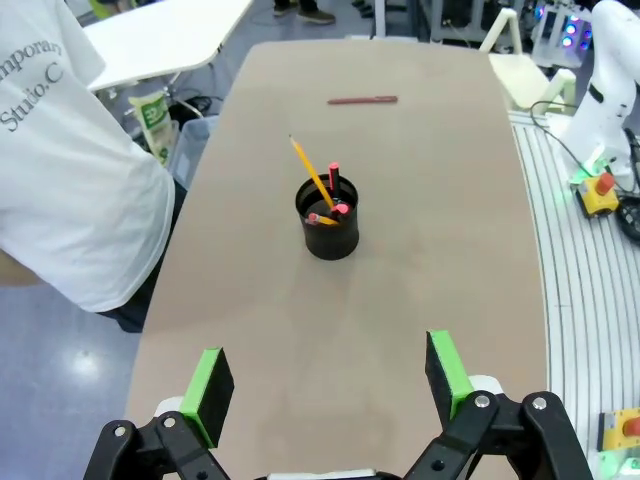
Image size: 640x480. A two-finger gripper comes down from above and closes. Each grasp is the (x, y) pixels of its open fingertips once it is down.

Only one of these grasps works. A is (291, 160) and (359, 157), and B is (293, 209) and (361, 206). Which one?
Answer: B

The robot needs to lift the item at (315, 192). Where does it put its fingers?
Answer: [[292, 207], [357, 185]]

